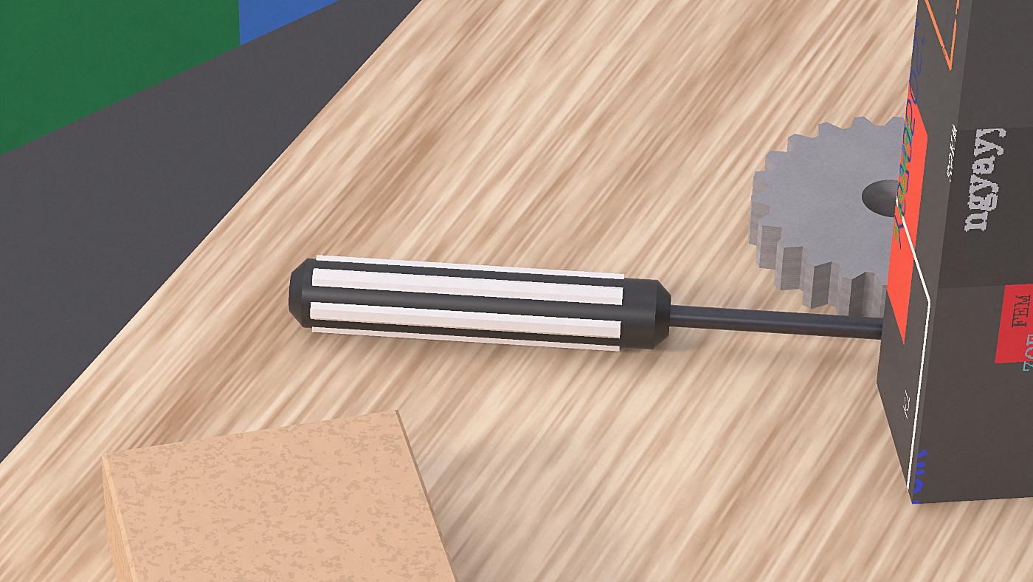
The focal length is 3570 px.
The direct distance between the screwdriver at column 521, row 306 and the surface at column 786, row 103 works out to 111 mm.
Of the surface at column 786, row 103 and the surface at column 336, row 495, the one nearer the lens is the surface at column 336, row 495.
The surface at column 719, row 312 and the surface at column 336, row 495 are 107 mm apart.
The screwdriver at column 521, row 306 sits 733 mm from the camera.
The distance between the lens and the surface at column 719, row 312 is 737 mm.
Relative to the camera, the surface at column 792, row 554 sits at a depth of 694 mm.
